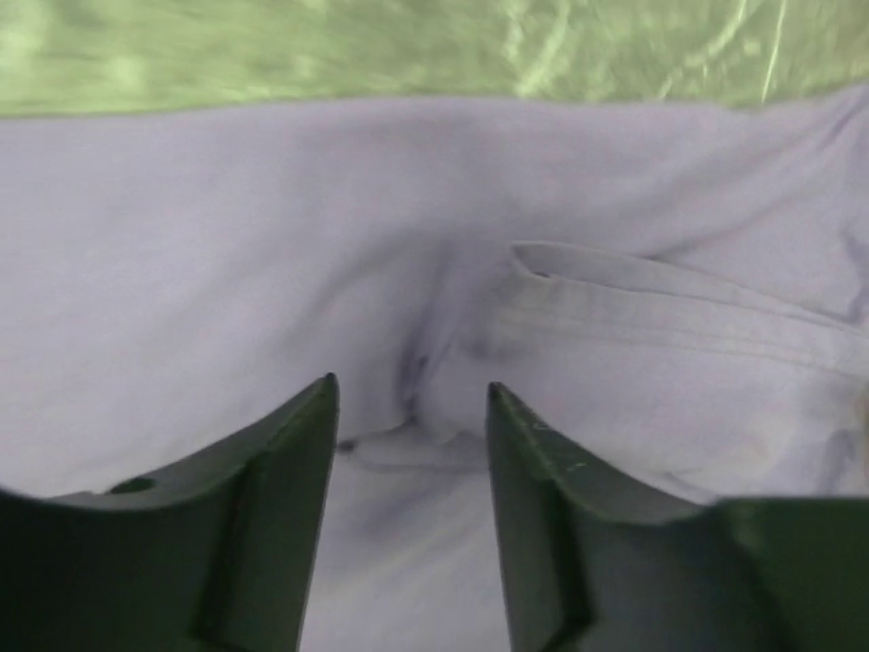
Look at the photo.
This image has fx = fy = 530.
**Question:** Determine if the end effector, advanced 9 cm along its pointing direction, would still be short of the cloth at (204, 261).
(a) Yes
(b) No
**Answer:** (b) No

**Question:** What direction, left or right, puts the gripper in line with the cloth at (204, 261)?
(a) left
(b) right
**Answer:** (a) left

